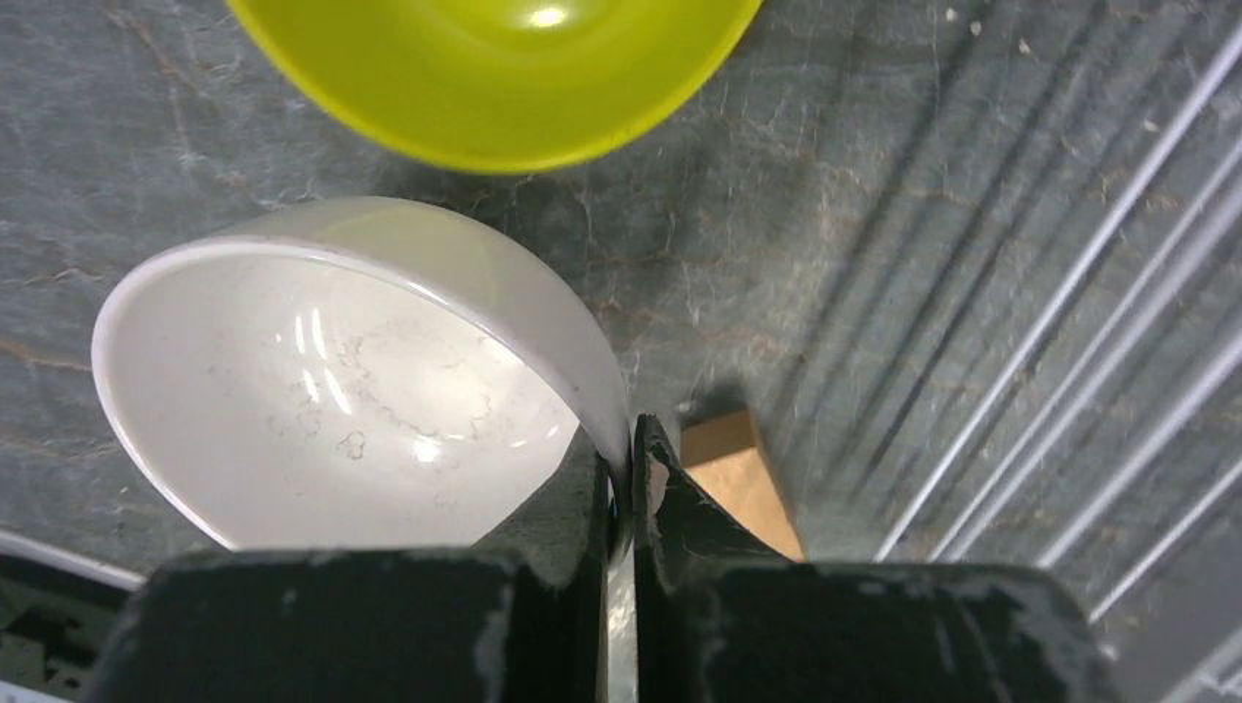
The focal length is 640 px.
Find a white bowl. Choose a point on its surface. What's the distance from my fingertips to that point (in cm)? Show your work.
Where the fingertips would meet: at (622, 432), depth ≈ 14.9 cm
White bowl: at (355, 362), depth ≈ 16.3 cm
Ahead = object depth - fingertip depth = 16.3 - 14.9 = 1.4 cm
Right of the fingertips ≈ -6.9 cm
Down from the fingertips ≈ -1.6 cm
Total distance = √(ahead² + right² + down²) = √(1.4² + (-6.9)² + (-1.6)²) = 7.2 cm
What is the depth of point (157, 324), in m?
0.13
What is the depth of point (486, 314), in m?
0.10
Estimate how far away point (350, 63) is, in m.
0.13
